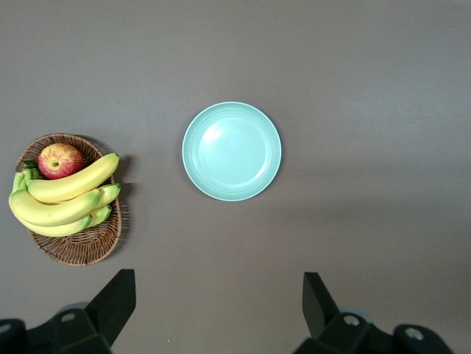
Report fingertip-to-plate near (231, 149) range. In centimeters, please.
44.0 cm.
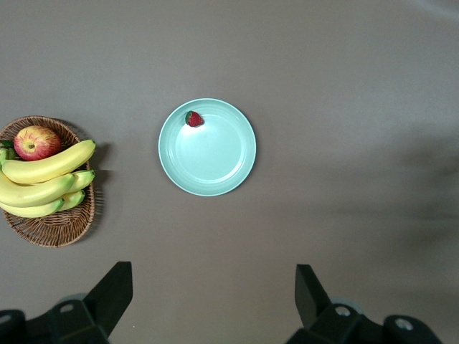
Report fingertip-to-plate near (208, 159) range. In centimeters, please.
43.1 cm.
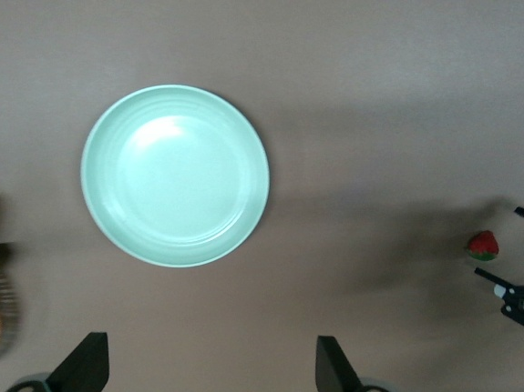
Report fingertip-to-small red strawberry range. In centimeters, please.
39.8 cm.
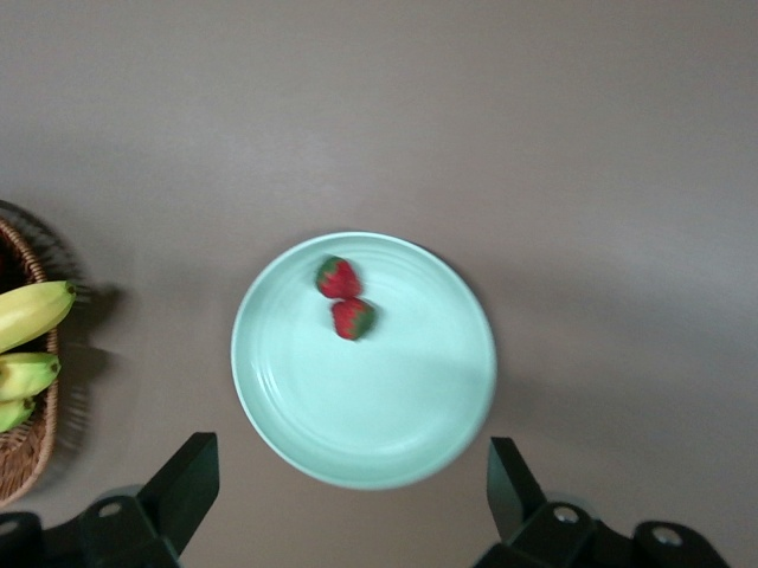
Report fingertip-to-plate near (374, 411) range. In centimeters, please.
20.4 cm.
